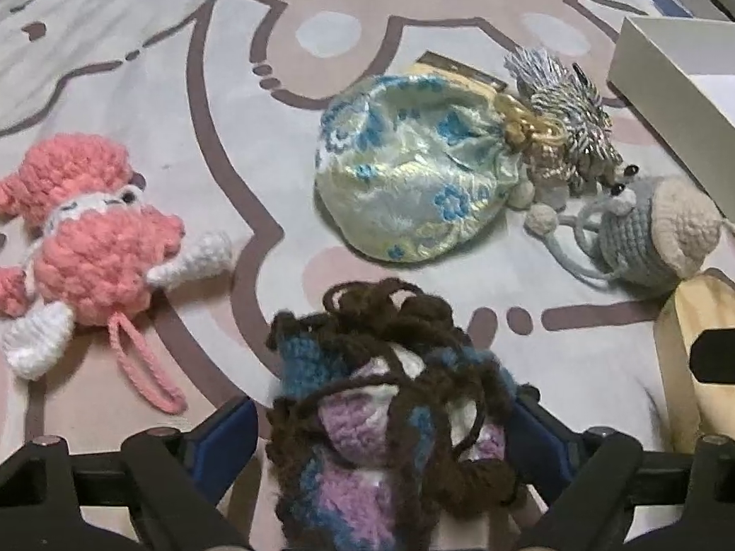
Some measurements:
Operator: If the centre marker had to be moved to sit on the grey-beige knitted toy, should the marker go left or right?
Robot: right
Operator: In the camera's image, would moving the grey-beige knitted toy straight to the left head it toward the pink crochet doll?
Robot: yes
Operator: If a sideways scanning beam hits the floral silk pouch after the pink crochet doll, is it travelling toward the right or left?
Robot: right
